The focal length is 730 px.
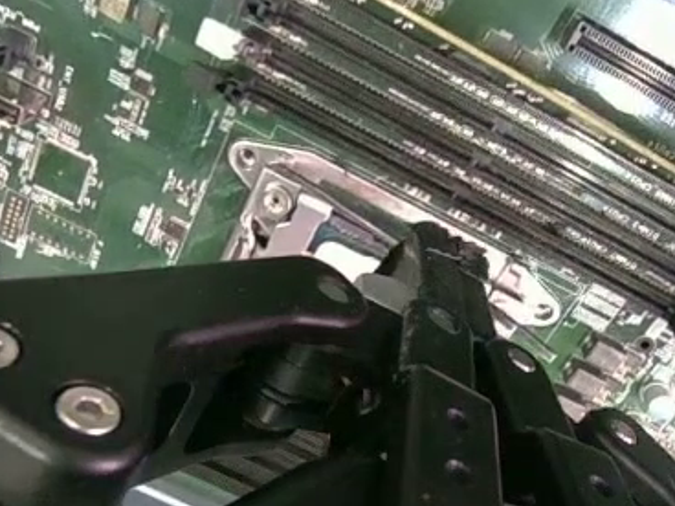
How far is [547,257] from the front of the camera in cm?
19.9

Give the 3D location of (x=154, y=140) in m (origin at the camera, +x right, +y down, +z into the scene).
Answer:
(-0.049, -0.030, 0.204)

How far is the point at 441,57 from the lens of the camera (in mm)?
182

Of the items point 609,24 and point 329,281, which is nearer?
point 329,281

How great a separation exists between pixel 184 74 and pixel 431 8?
0.061 metres

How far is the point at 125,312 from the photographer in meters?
0.085

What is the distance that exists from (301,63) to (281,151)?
23 millimetres

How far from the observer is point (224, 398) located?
0.105m

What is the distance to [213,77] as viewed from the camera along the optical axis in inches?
6.90

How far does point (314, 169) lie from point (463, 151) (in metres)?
0.040

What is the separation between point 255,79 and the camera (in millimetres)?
188

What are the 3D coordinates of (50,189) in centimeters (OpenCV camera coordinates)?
(-8.1, -1.8, 21.4)

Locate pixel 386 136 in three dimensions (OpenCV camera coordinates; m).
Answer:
(0.013, -0.030, 0.193)

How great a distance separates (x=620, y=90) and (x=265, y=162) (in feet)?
0.304

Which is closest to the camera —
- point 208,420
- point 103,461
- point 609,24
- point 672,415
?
point 103,461

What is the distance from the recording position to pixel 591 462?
9.3 centimetres

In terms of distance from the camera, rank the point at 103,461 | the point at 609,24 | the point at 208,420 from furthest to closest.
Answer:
the point at 609,24
the point at 208,420
the point at 103,461

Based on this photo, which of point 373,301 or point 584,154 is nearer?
point 373,301

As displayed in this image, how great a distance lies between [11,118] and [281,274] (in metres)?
0.121

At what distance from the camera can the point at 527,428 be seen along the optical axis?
0.333 ft

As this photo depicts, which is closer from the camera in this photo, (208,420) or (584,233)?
(208,420)

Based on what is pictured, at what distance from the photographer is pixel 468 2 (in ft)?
0.585

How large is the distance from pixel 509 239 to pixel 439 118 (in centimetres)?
3.8
